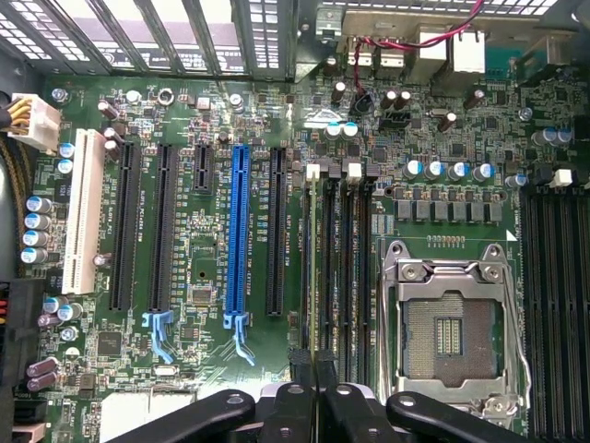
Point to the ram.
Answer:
(313, 269)

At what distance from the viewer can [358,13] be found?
18.0cm

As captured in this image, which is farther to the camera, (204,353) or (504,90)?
(504,90)

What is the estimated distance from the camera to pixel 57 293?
0.192 m

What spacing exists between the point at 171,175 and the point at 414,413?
16.6 centimetres

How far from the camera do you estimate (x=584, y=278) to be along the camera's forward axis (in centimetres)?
20.3

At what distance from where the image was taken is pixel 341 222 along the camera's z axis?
0.203 metres

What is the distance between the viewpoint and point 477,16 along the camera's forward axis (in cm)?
18.1

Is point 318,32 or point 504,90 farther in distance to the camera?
point 504,90

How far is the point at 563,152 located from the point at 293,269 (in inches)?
6.91

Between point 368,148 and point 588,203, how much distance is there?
0.431ft

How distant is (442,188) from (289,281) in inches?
4.02

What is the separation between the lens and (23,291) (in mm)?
178

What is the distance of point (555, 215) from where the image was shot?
205mm

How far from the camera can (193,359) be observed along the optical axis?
0.193m

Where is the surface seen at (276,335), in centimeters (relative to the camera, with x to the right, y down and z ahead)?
(-1.0, 5.9, 19.6)

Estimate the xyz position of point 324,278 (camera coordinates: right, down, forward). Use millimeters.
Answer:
(17, 29, 199)
